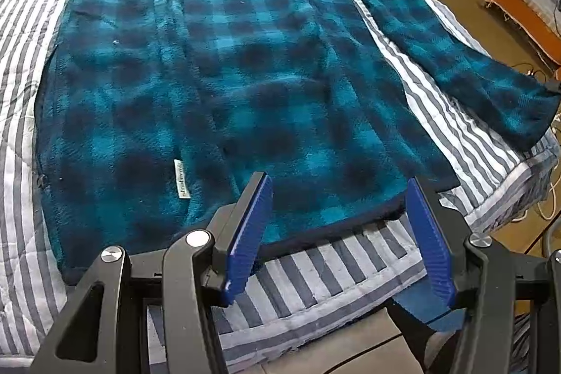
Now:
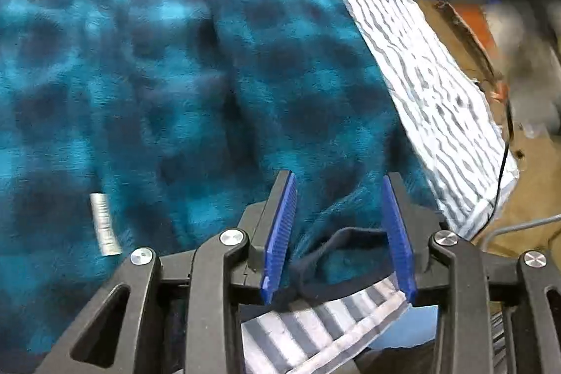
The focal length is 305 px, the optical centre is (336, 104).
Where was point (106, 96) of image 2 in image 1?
[181, 99]
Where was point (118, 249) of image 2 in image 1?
[189, 195]
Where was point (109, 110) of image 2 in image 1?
[184, 107]
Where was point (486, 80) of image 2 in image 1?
[540, 70]
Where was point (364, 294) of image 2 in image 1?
[386, 246]
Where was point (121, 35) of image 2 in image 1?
[189, 61]
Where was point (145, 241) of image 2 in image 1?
[208, 191]
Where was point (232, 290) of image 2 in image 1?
on the gripper
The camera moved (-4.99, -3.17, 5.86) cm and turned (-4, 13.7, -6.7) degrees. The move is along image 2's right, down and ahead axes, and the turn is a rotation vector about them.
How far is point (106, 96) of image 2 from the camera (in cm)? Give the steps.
In image 1: (181, 99)
Lens distortion: too large to triangulate
Depth by eye ≈ 14.1 cm
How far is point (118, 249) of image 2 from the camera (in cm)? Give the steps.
In image 1: (189, 195)
Lens distortion: too large to triangulate
Depth by eye ≈ 10.5 cm
